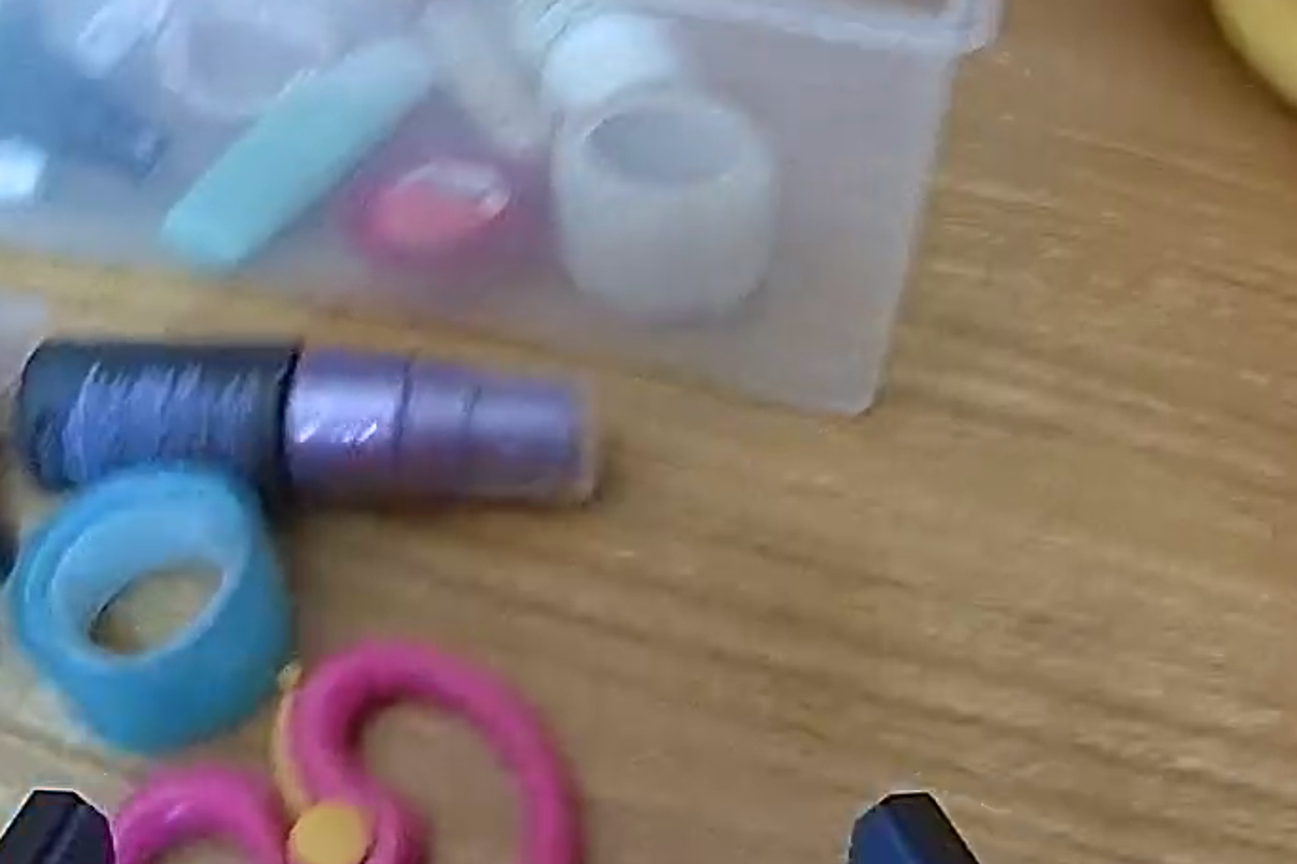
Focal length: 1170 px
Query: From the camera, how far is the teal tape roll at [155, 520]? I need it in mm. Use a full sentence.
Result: In camera coordinates, the teal tape roll at [155, 520] has a depth of 169 millimeters.
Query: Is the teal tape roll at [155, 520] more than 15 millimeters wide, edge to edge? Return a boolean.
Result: True
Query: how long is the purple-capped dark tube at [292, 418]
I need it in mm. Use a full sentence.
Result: At its longest, the purple-capped dark tube at [292, 418] measures roughly 88 millimeters.
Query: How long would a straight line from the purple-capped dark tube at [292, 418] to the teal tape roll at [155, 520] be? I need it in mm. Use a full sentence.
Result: From the purple-capped dark tube at [292, 418] to the teal tape roll at [155, 520] it is 25 millimeters.
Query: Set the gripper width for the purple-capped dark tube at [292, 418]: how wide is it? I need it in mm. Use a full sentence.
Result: Measured across, the purple-capped dark tube at [292, 418] comes to 22 millimeters.
